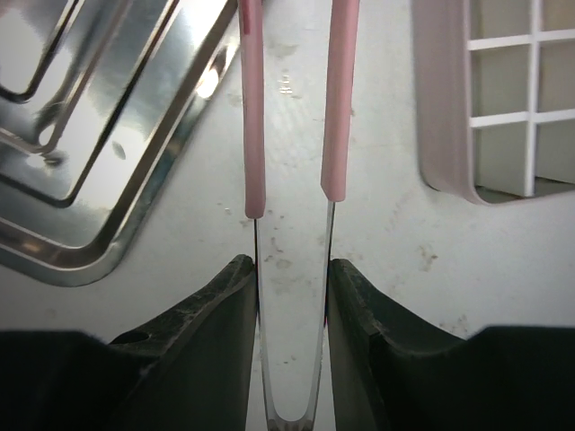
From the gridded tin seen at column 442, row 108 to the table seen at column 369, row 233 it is 9.5 cm.
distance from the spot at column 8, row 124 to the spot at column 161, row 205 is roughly 9.4 cm
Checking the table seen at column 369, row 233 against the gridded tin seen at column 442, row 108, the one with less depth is the gridded tin.
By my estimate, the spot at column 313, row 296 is 27.6 cm from the camera.
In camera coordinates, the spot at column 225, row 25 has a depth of 22.4 cm.
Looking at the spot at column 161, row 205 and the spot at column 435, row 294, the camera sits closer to the spot at column 161, row 205.
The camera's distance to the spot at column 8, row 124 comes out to 22.2 cm.
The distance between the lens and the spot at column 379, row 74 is 24.8 cm.
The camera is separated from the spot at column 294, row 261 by 26.7 cm.
